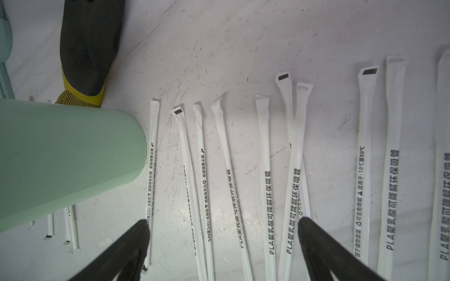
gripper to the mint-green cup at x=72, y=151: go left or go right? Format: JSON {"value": "left"}
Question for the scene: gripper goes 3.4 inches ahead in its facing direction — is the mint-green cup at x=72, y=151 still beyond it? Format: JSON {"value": false}
